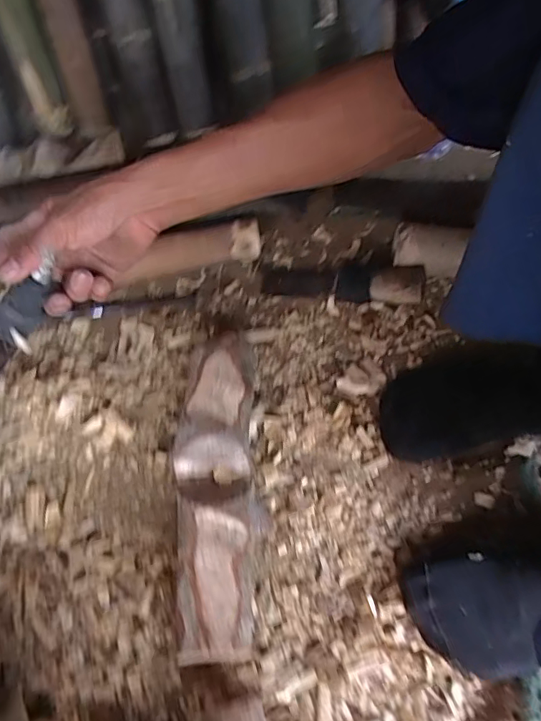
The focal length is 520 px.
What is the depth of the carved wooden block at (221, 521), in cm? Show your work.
Opposite edges: (215, 339), (225, 665)
Real size ≈ 35.0 cm
Size in the image = sqrt((225 - 215)^2 + (665 - 339)^2) = 326 px
Distance from the camera = focal length * real size / size in the image = 520 * 35.0 / 326 = 55.8 cm
